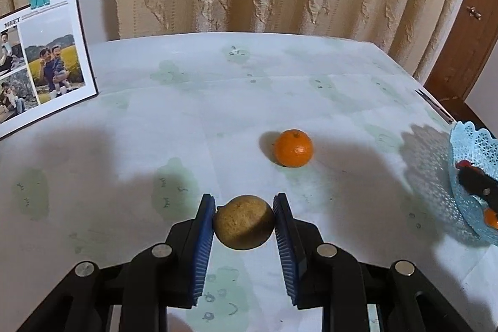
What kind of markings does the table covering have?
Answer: It is pale with scattered faint green patches.
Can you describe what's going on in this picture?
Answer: A black two-fingered gripper holds a round brown item over a table with a pale covering, with an orange fruit nearby, a blue basket at the right and a board of photos at the upper left.
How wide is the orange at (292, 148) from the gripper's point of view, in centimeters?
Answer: I'd say 4.1 centimeters.
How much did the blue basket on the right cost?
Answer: I can't tell its price from the photo.
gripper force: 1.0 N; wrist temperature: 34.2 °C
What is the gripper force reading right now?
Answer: The gripper force reads 1.0 N.
